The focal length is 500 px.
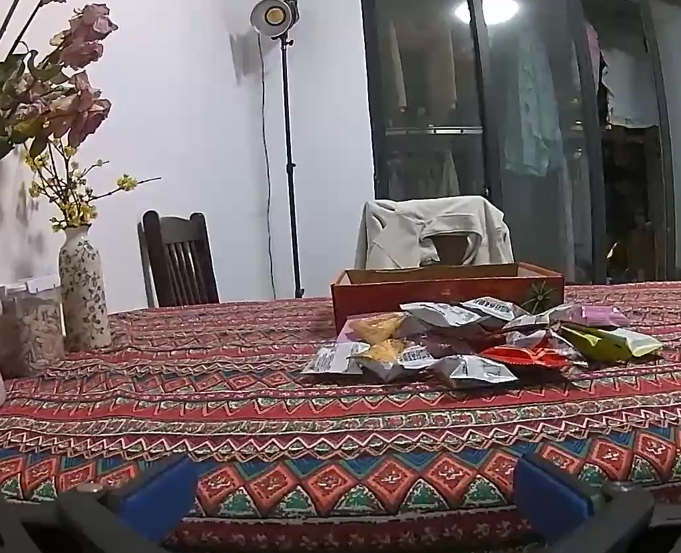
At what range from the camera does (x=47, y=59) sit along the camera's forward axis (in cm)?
54.5

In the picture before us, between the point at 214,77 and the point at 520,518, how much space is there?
1.788 metres

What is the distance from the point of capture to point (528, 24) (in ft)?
7.474

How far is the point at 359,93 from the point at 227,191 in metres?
0.841

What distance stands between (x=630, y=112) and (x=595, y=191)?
1.065 metres

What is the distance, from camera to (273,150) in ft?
6.944

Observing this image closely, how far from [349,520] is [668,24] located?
3107mm

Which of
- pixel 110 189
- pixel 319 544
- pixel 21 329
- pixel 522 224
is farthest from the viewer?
pixel 522 224

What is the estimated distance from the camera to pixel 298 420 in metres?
0.369

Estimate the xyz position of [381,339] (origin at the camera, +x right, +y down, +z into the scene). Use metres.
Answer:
(0.042, 0.064, 0.510)

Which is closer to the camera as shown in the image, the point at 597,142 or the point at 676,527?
the point at 676,527

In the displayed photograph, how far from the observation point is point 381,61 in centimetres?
237.2

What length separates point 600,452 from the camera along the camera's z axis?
0.268 meters

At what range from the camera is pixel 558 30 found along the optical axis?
226.0 cm

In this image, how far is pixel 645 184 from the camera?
3435mm

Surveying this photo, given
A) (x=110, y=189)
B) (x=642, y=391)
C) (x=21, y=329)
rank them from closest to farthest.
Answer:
(x=642, y=391), (x=21, y=329), (x=110, y=189)

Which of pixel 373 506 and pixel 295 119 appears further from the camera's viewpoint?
pixel 295 119

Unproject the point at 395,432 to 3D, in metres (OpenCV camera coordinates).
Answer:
(0.038, 0.108, 0.333)

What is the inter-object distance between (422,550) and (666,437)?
18.5 cm

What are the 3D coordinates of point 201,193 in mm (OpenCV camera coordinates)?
(-440, -268, 1528)

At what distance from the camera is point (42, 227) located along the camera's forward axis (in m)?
0.731

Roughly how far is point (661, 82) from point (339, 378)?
8.927ft
